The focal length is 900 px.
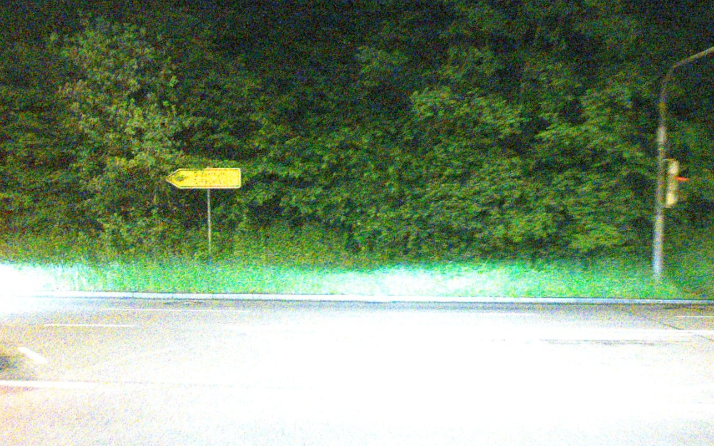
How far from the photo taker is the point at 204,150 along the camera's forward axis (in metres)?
26.2

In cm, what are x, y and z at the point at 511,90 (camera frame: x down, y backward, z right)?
(-370, -2604, 451)

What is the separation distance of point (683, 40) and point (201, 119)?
550 inches

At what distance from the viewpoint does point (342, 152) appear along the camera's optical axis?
25.2 meters

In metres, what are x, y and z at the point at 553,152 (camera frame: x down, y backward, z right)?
(-1.80, -23.72, 5.27)

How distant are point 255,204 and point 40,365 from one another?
1449 cm

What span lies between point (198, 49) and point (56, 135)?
15.6 feet

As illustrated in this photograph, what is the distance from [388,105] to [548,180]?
5.60 m

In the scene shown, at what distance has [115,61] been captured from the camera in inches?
1002

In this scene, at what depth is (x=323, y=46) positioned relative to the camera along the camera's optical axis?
2689 centimetres

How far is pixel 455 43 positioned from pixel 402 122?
10.7ft

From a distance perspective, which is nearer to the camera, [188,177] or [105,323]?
[105,323]

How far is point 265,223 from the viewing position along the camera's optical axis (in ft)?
88.8

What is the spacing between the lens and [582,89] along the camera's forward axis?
25.6m

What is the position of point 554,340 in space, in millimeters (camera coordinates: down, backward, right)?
(1739, -13692, 3067)

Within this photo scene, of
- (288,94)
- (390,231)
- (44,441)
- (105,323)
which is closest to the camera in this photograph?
(44,441)

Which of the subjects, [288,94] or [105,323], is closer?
[105,323]

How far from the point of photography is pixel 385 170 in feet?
85.3

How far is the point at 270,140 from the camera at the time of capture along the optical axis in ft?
89.4

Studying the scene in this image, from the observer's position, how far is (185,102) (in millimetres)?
25384

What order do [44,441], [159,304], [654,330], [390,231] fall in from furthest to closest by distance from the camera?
[390,231] → [159,304] → [654,330] → [44,441]

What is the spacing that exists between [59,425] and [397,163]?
1667 cm
